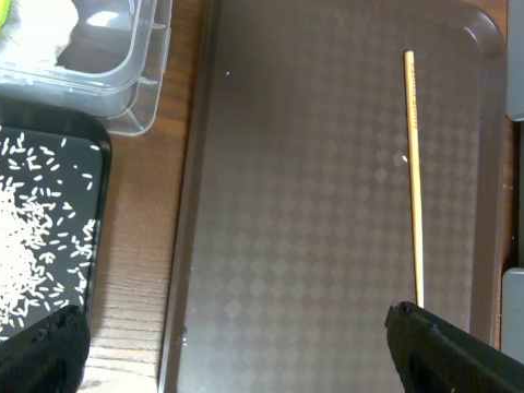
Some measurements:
Input: Q: how far are the fingertips from the brown tray at column 292, row 272, in cm?
Output: 20.6
